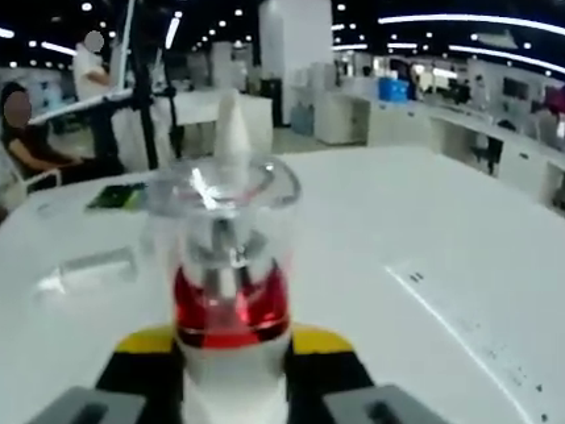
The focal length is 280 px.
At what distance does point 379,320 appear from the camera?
0.226 m

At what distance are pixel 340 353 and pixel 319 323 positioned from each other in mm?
144

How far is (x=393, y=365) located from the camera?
0.182m

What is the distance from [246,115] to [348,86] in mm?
1850

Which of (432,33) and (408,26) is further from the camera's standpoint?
(408,26)

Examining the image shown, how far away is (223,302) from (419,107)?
3.060m

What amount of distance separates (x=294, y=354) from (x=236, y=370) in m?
0.022

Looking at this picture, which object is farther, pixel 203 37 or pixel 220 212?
pixel 203 37

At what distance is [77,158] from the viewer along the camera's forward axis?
130.7 cm

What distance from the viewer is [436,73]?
417.5 cm

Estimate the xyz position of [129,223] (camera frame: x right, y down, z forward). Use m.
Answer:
(-0.222, 0.018, 0.359)

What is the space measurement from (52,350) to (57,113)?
20.82 inches

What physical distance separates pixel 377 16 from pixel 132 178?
597.4 centimetres

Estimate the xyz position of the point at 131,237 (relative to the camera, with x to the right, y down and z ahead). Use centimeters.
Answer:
(-20.0, 3.6, 32.6)

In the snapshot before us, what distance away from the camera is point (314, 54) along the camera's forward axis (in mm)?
4081

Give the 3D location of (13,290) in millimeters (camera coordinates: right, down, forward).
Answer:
(-307, 99, 196)

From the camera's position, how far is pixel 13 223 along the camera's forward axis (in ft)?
1.064

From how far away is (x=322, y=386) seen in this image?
0.070 m

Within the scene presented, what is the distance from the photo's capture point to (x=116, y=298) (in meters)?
0.227

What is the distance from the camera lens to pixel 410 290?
26.0 cm

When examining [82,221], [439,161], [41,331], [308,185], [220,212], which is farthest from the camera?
[439,161]

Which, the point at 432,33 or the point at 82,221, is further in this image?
the point at 432,33

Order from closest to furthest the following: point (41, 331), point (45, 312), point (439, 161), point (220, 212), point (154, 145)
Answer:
point (220, 212)
point (41, 331)
point (45, 312)
point (439, 161)
point (154, 145)
